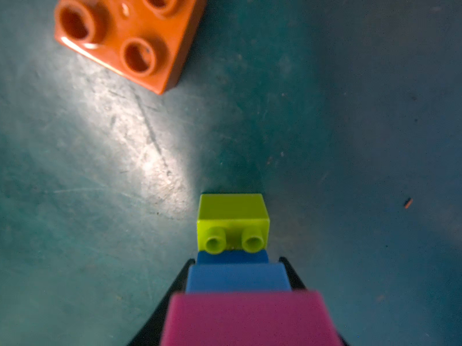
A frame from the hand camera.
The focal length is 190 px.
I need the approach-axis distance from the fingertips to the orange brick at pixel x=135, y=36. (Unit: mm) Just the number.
6
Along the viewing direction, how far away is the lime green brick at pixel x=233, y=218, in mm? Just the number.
83
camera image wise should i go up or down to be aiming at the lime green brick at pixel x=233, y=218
up
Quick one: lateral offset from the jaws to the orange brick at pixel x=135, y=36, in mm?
left by 34
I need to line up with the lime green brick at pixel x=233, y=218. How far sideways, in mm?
left by 4
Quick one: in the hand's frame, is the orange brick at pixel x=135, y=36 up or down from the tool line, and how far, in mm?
up by 95
